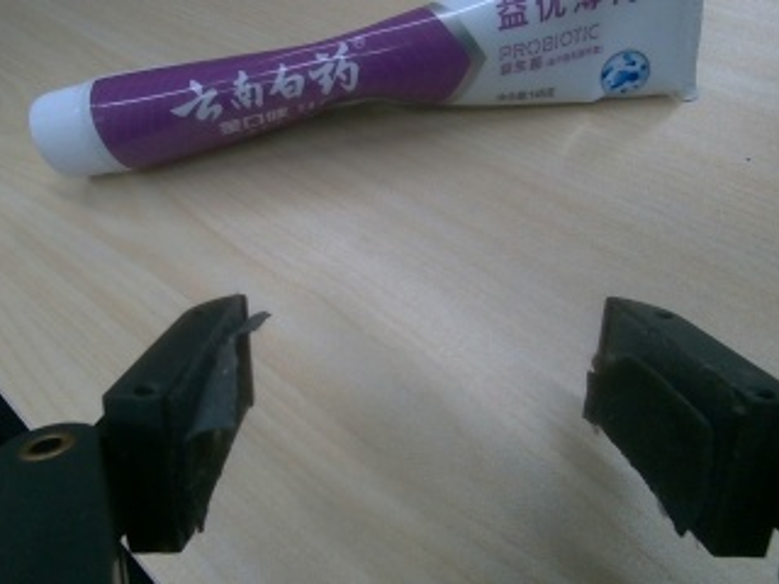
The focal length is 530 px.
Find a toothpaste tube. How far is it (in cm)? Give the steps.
Pixel: (466, 52)
Opposite edges: (29, 118), (700, 32)
Size in pixels = √((700 − 29)² + (118 − 32)²) = 676 px
Real size ≈ 19.4 cm
Distance from the camera = focal length × real size / size in pixels = 530 × 19.4 / 676 = 15.2 cm
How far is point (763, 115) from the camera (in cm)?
14.8
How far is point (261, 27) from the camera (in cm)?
20.6
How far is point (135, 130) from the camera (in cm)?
15.5
